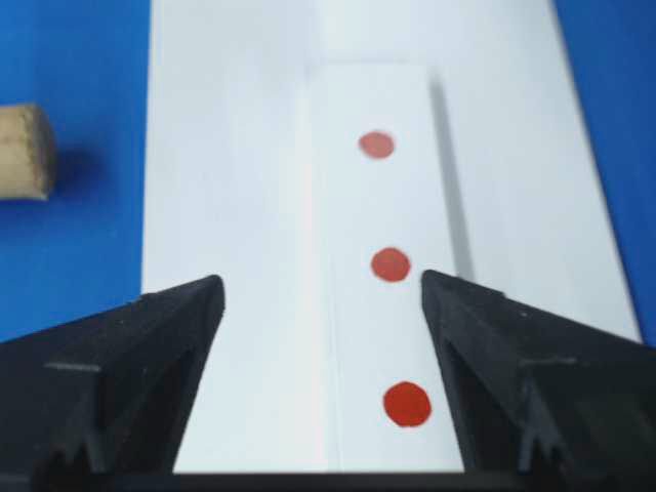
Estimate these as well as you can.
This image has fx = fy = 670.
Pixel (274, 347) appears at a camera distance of 11 inches.
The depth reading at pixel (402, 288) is 11 inches.
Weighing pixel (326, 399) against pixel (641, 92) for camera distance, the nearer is pixel (326, 399).
